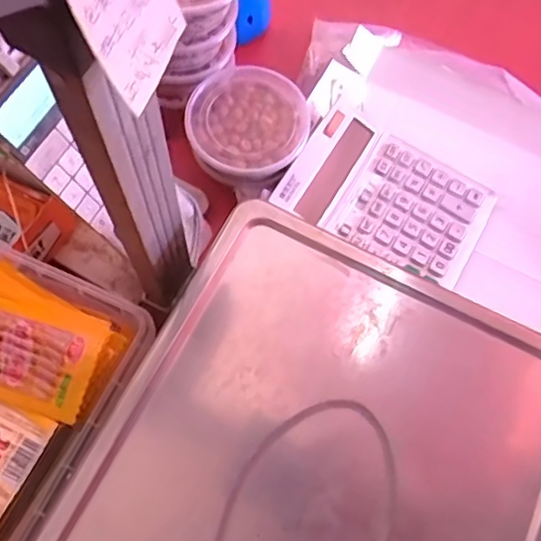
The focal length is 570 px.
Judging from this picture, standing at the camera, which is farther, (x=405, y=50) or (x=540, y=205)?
(x=405, y=50)

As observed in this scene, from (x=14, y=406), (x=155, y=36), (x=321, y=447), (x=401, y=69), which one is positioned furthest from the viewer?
(x=401, y=69)

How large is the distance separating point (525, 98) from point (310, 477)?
50.4 centimetres

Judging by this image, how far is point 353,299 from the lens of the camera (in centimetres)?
36.9

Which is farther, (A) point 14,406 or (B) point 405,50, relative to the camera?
(B) point 405,50

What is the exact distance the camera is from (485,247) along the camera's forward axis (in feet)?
1.86

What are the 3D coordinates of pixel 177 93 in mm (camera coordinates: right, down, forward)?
(-94, -179, 576)

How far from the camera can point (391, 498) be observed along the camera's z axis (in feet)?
1.10

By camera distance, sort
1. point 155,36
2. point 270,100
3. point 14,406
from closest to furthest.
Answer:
point 155,36
point 14,406
point 270,100

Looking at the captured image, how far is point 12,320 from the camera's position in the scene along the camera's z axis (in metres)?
0.38

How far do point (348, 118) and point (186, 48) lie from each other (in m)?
0.17

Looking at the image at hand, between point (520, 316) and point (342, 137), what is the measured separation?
0.796ft

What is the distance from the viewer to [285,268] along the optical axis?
37.2 centimetres

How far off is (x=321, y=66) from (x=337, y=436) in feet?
1.35

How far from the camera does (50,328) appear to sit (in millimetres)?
384

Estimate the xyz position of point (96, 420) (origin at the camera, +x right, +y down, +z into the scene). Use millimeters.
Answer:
(-116, 99, 378)

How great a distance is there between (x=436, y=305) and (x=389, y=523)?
0.14 m

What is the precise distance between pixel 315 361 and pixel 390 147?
0.965 feet

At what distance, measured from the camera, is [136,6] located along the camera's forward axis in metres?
0.19

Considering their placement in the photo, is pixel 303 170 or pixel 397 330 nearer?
pixel 397 330

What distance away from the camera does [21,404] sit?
375mm

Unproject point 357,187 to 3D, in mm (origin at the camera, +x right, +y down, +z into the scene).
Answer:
(85, -81, 556)

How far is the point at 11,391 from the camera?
1.230ft
